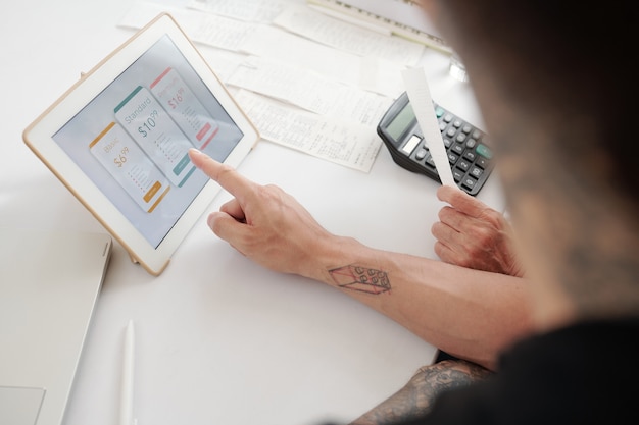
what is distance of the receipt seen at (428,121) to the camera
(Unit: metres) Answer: Around 0.759m.
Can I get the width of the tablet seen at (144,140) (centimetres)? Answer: Around 22.5cm.
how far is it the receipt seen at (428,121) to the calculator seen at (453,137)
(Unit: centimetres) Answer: Around 4.1cm.
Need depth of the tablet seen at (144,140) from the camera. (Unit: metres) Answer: Around 0.683m.
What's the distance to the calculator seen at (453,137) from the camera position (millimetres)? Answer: Around 782mm.
